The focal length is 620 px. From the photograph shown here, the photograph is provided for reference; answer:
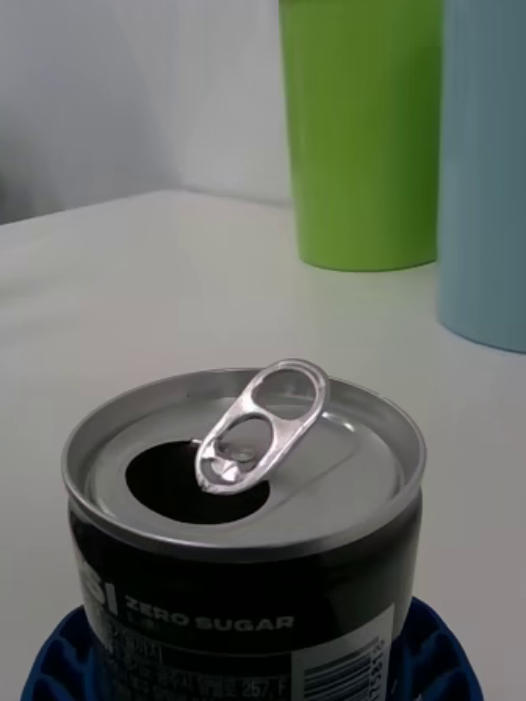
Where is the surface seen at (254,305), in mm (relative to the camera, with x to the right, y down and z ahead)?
(-7, -36, 510)

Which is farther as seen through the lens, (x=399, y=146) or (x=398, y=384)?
(x=399, y=146)

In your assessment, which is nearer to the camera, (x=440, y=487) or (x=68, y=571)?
(x=68, y=571)

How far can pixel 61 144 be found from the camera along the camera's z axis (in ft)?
4.55

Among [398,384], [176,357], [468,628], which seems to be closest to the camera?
[468,628]

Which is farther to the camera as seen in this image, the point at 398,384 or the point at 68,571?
the point at 398,384

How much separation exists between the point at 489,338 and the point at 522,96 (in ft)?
0.47

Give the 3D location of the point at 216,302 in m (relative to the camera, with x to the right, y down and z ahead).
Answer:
(-0.039, -0.039, 0.525)

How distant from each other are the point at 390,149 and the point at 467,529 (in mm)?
361

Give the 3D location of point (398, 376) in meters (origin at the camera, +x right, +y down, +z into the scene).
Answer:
(0.082, 0.016, 0.377)

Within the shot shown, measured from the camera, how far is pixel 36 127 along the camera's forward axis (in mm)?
1470

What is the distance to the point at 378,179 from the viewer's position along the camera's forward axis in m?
0.53

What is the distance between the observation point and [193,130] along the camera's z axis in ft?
3.16

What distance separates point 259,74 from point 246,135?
84 mm

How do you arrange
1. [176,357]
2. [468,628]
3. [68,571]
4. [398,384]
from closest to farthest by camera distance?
1. [468,628]
2. [68,571]
3. [398,384]
4. [176,357]

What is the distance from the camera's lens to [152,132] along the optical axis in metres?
1.06

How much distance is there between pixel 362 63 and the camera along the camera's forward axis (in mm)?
495

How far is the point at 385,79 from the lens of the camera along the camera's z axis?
0.50 meters

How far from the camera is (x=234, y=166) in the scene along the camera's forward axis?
914 millimetres

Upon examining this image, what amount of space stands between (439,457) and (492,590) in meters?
0.09

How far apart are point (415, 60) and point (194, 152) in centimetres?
54.3

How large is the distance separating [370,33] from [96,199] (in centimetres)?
96.3

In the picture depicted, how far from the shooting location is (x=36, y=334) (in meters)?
0.49
